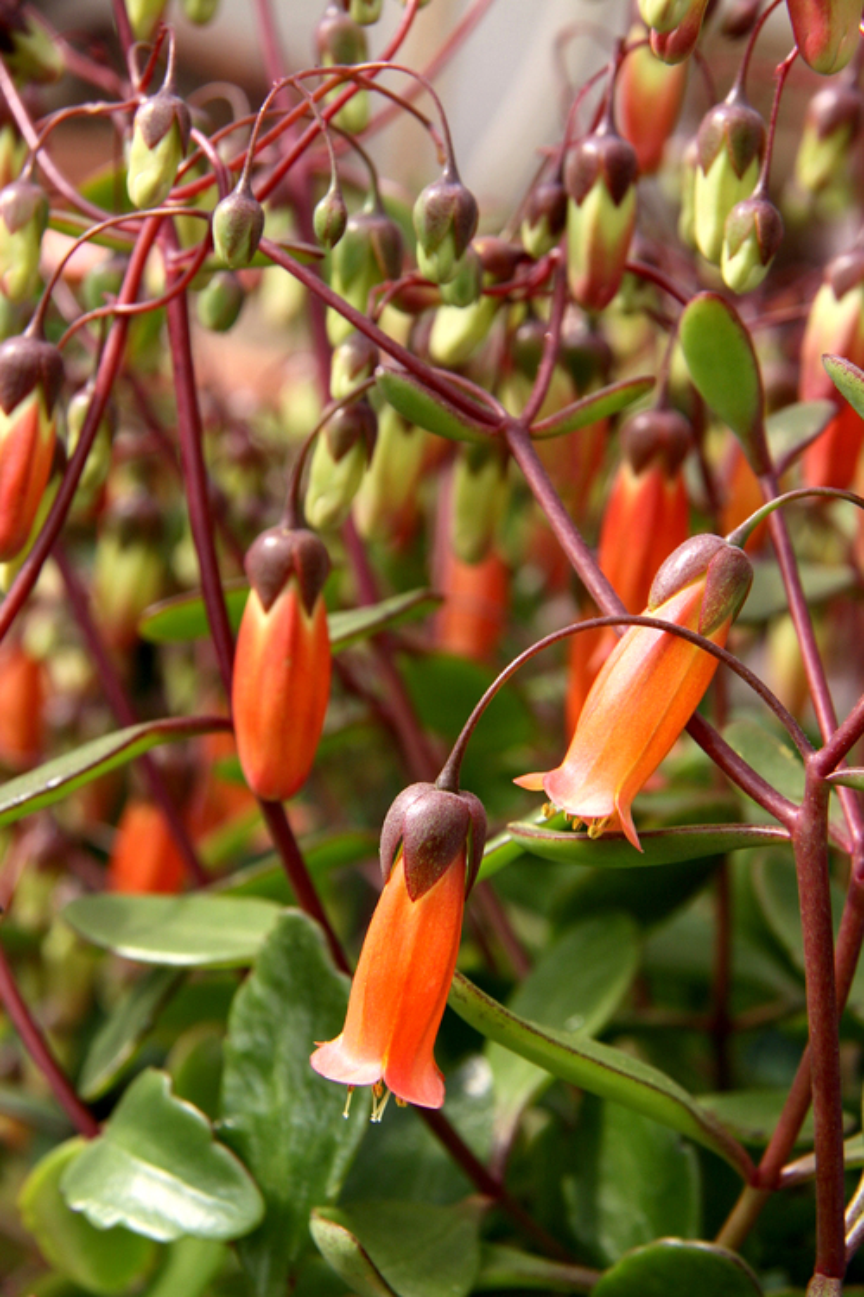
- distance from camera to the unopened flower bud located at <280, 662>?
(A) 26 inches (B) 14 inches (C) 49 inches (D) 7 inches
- (D)
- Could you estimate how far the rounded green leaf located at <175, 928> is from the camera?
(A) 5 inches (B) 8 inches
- (B)
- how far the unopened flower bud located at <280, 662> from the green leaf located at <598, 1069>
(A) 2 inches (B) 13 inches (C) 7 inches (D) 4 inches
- (A)
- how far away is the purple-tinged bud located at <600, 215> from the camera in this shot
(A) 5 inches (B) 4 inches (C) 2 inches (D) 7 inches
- (D)
